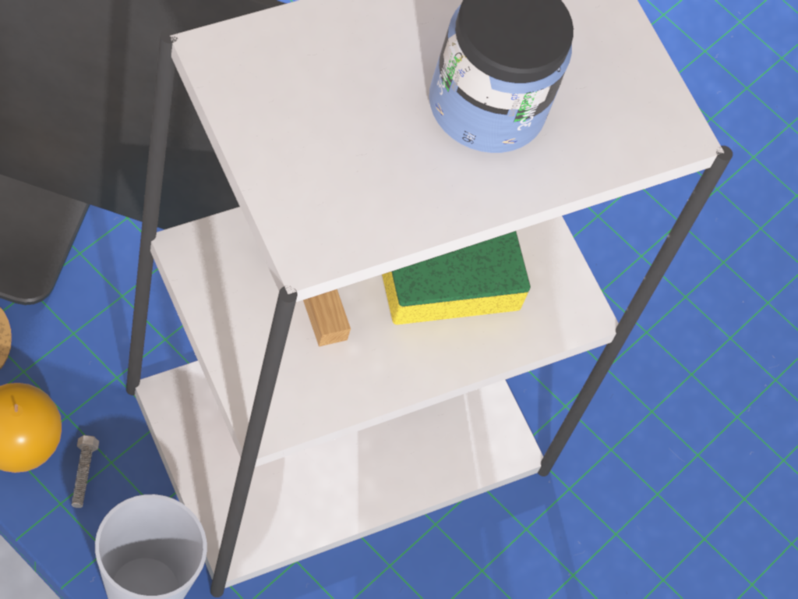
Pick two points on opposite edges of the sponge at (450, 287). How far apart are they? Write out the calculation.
Real size ≈ 10.8 cm
Opposite edges: (388, 304), (525, 268)
Size in pixels = √((525 − 388)² + (304 − 268)²) = 142 px
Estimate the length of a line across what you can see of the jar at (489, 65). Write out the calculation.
Real size ≈ 7.7 cm
Opposite edges: (441, 51), (559, 87)
Size in pixels = √((559 − 441)² + (87 − 51)²) = 123 px
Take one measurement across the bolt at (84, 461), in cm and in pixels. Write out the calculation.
Real size ≈ 6.4 cm
Opposite edges: (77, 507), (89, 436)
Size in pixels = √((89 − 77)² + (507 − 436)²) = 72 px
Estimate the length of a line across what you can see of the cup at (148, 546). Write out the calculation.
Real size ≈ 8.8 cm
Opposite edges: (95, 546), (206, 546)
Size in pixels = 206 − 95 = 111 px
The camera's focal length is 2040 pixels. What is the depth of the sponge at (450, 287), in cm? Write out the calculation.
Depth = focal length × real size / size in pixels = 2040 × 10.8 / 142 = 155.2 cm
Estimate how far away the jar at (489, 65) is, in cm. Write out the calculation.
Depth = focal length × real size / size in pixels = 2040 × 7.7 / 123 = 127.7 cm
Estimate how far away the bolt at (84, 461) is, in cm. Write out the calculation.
Depth = focal length × real size / size in pixels = 2040 × 6.4 / 72 = 181.3 cm
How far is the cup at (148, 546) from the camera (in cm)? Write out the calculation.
Depth = focal length × real size / size in pixels = 2040 × 8.8 / 111 = 161.7 cm
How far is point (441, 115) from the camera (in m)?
1.313
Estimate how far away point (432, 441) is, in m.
1.814
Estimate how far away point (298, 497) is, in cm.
176.9
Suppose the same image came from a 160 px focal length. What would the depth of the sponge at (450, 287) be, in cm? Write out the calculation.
Depth = focal length × real size / size in pixels = 160 × 10.8 / 142 = 12.2 cm
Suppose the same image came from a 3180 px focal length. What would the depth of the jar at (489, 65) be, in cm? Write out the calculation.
Depth = focal length × real size / size in pixels = 3180 × 7.7 / 123 = 199.1 cm
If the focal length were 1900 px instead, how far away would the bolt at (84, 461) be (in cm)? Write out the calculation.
Depth = focal length × real size / size in pixels = 1900 × 6.4 / 72 = 168.9 cm
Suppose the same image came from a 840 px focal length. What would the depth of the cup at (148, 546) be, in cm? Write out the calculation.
Depth = focal length × real size / size in pixels = 840 × 8.8 / 111 = 66.6 cm
